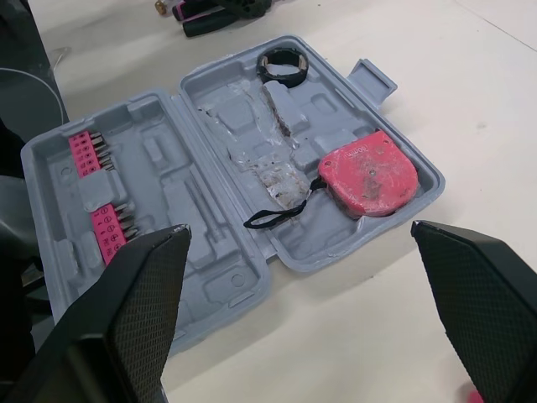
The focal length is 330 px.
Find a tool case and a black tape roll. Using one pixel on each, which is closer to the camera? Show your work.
Tool case: pixel (198, 154), depth: about 24.3 cm
Black tape roll: pixel (291, 56), depth: about 29.7 cm
Compare the depths: 24.3 < 29.7
Closer to the camera: tool case
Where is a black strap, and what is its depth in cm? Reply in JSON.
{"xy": [317, 184], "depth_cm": 22.4}
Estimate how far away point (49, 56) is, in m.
0.341
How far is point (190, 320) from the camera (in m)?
0.187
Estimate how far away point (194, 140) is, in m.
0.252
